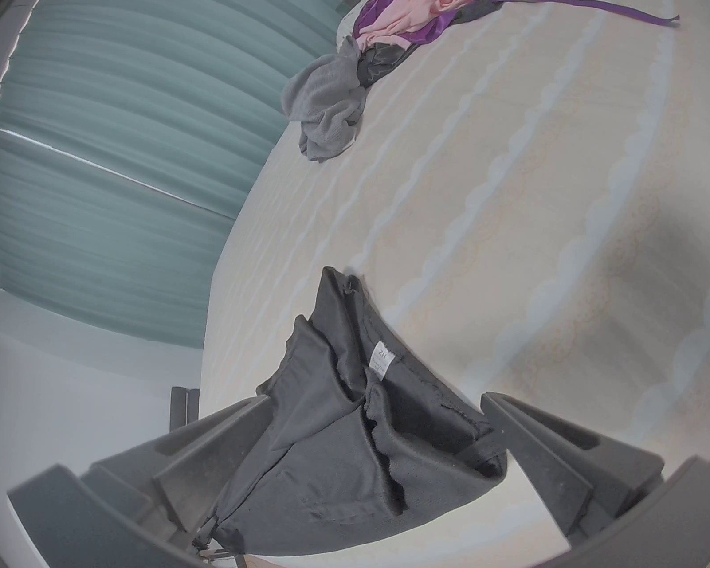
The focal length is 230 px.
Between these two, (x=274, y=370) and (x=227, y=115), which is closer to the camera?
(x=274, y=370)

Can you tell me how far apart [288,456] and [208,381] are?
0.676 meters

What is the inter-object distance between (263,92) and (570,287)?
167.2 cm

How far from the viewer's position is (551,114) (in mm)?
105

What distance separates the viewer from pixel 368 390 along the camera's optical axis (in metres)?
0.158

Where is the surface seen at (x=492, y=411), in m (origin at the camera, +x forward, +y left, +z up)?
(0.075, -0.054, -0.051)

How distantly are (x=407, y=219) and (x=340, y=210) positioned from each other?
11.7 cm

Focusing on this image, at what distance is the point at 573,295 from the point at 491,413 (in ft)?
0.236

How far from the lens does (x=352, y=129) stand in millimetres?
317

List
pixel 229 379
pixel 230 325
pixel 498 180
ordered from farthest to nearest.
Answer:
1. pixel 230 325
2. pixel 229 379
3. pixel 498 180

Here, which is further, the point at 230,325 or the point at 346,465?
the point at 230,325

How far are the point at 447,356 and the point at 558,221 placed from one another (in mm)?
104

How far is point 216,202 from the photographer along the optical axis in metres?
1.441

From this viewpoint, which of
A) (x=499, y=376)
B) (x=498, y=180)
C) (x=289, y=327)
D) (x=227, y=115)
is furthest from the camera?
(x=227, y=115)

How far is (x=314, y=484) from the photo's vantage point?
6.75 inches

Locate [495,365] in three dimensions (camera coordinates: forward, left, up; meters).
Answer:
(0.108, -0.076, -0.045)

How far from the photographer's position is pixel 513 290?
111 mm

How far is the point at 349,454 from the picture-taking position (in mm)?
152

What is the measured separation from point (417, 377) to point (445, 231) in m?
0.104

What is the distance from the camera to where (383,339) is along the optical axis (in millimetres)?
171

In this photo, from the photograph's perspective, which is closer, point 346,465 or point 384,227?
point 346,465

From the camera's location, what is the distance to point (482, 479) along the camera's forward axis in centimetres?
7.7

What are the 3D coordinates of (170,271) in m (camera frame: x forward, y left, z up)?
(1.628, 1.537, 0.104)
